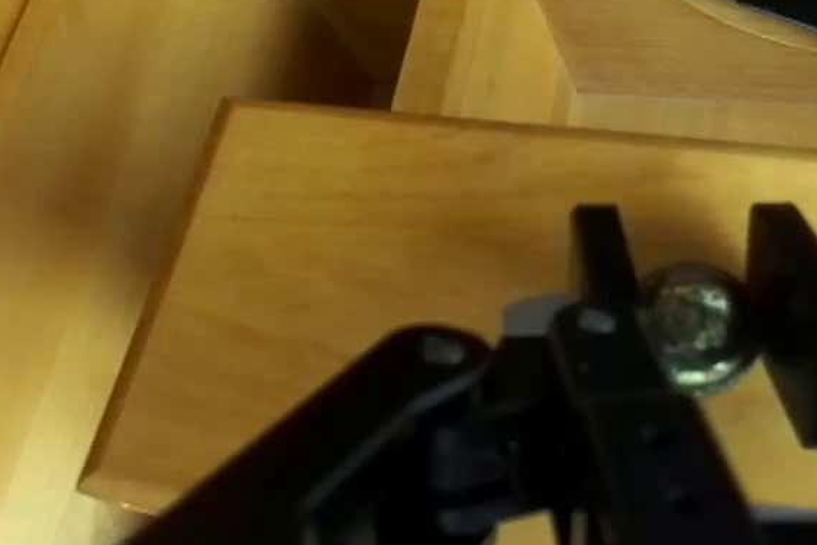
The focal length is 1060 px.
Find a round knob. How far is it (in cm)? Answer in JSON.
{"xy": [694, 329], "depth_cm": 16.5}
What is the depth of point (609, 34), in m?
0.420
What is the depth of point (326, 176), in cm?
21.5
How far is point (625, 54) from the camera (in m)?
0.431
